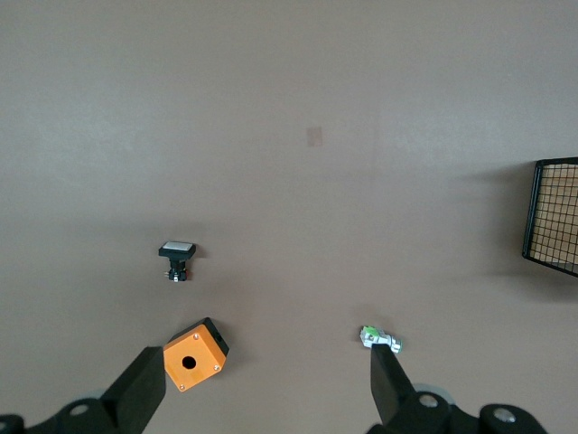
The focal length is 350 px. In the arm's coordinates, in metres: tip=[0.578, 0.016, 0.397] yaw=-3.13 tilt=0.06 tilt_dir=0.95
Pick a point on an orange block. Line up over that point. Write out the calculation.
Orange block: pixel (195, 353)
Going straight down, the gripper lands at: (294, 225)
Gap right in the picture ≈ -0.152 m
Gap up in the picture ≈ -0.183 m
Picture right, in the arm's axes = (cos(yaw), sin(yaw)) = (cos(-3.13), sin(-3.13)) = (-1.000, -0.012)
Picture up, in the arm's axes = (-sin(yaw), cos(yaw)) = (0.012, -1.000)
Move = gap right × picture right + gap up × picture up = -0.152 × (-1.000, -0.012) + (-0.183) × (0.012, -1.000) = (0.150, 0.185) m
Goal = tip + move = (0.578, 0.016) + (0.150, 0.185) = (0.728, 0.201) m
Length of the move = √(0.150² + 0.185²) = 0.238 m
Lined up before moving (within 0.02 m)? 0.238 ≥ 0.02, so no
